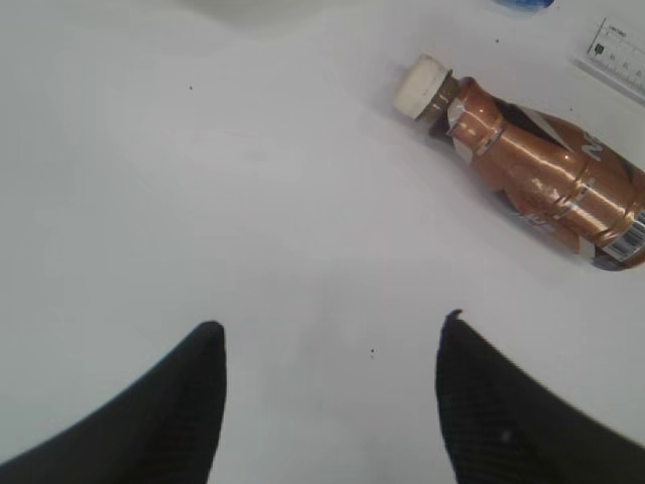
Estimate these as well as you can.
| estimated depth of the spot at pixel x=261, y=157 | 293 mm |
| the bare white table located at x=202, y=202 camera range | 291 mm |
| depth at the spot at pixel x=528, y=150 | 257 mm |
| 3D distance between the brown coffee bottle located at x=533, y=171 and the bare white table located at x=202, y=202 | 183 mm |
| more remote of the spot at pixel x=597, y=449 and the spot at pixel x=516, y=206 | the spot at pixel x=516, y=206 |
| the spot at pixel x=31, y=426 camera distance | 287 mm |
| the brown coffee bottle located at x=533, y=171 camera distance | 258 mm |
